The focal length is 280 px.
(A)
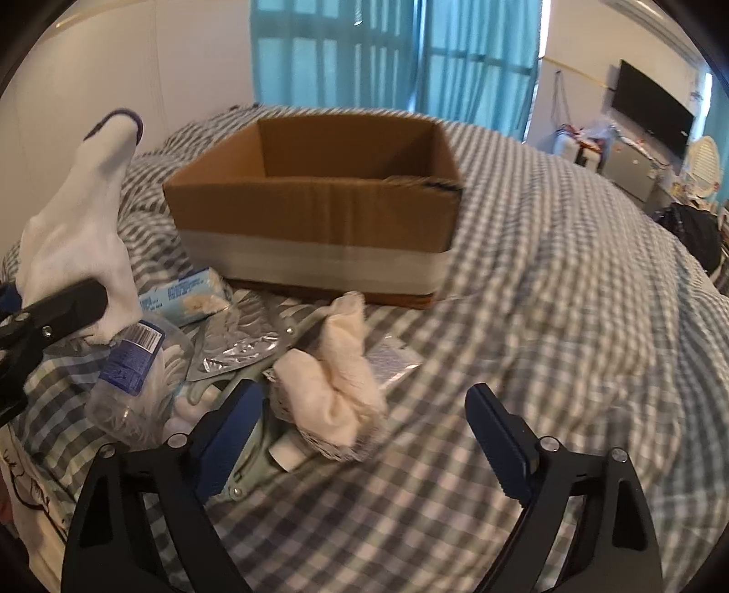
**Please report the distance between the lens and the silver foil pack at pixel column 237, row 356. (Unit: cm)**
14.7 cm

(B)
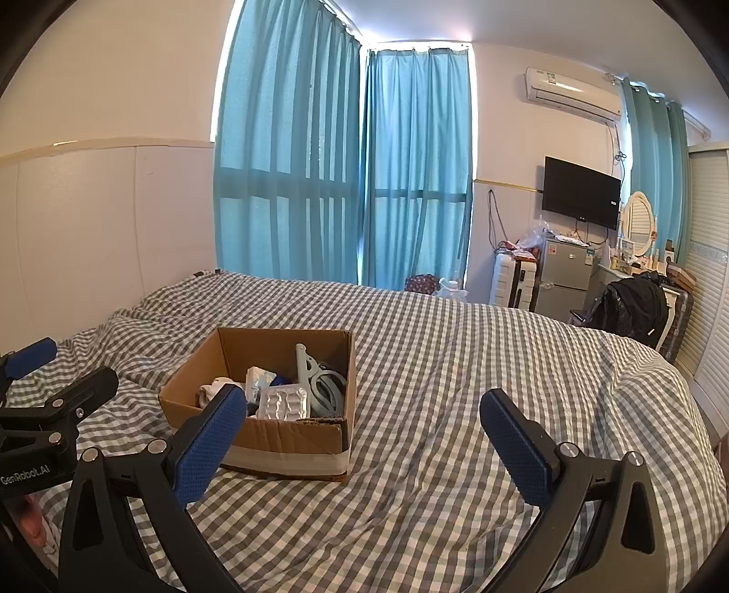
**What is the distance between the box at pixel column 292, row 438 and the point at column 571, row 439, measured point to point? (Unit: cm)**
34.8 cm

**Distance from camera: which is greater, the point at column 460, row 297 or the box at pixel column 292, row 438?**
the point at column 460, row 297

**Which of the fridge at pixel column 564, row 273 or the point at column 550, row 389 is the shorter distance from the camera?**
the point at column 550, row 389

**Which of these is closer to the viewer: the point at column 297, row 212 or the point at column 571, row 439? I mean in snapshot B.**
the point at column 571, row 439

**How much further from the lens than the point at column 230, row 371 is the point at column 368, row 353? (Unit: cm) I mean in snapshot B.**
9.9 cm

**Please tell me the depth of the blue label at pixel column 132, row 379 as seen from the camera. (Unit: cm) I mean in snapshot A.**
11.7 cm

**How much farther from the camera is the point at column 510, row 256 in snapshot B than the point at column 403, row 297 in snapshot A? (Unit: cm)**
141.3 cm

